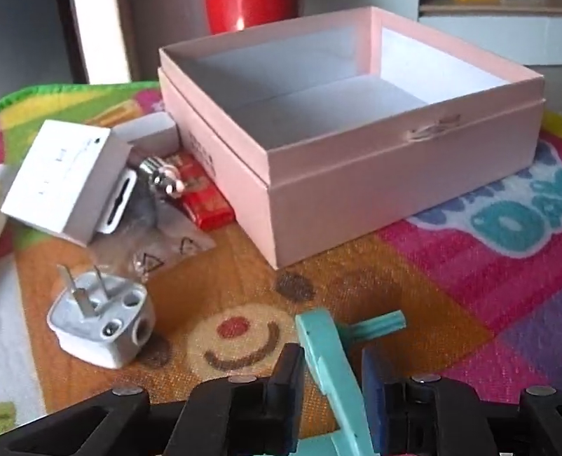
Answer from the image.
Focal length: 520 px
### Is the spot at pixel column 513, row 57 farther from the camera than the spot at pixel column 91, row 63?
yep

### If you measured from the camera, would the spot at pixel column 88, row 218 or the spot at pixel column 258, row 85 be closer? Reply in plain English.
The spot at pixel column 88, row 218, it seems.

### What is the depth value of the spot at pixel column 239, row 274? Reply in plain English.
Maybe 27.3 centimeters.

